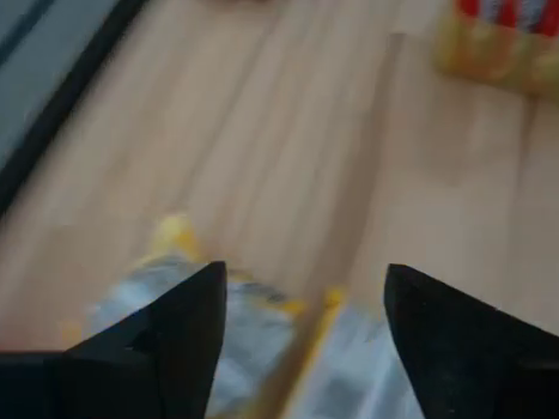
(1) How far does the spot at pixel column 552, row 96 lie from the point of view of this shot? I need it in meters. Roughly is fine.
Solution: Approximately 0.35m
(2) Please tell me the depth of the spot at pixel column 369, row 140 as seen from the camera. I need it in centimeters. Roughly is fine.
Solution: Approximately 33cm
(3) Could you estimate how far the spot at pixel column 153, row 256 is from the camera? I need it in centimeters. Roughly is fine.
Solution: Approximately 29cm
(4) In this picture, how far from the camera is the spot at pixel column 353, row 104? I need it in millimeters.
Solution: Approximately 346mm
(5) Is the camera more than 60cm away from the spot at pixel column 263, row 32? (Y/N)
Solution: N
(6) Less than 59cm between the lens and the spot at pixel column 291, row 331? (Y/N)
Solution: Y
